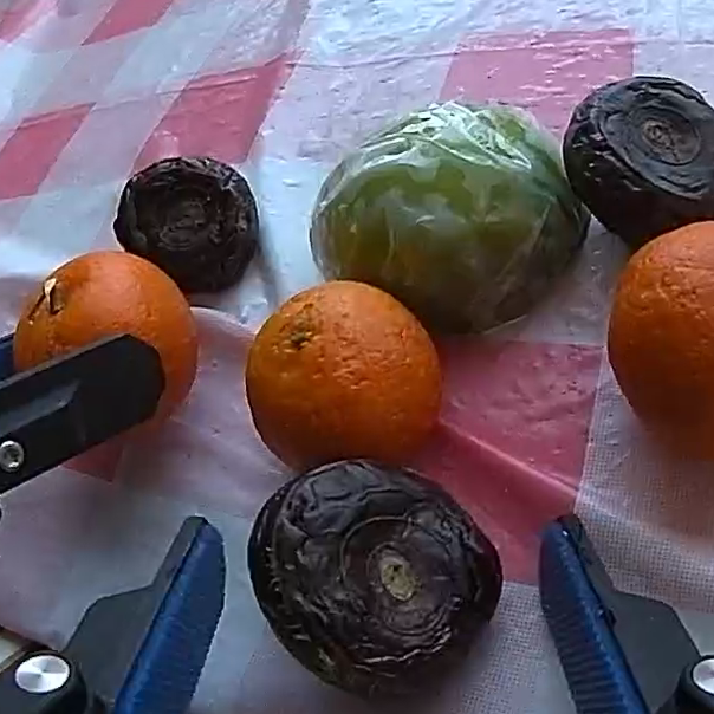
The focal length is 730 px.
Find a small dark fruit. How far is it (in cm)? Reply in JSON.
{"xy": [376, 577], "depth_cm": 10.8}
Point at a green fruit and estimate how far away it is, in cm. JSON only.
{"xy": [454, 209], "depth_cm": 14.1}
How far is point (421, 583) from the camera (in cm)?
11.0
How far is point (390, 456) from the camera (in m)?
0.131
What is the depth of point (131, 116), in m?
0.270
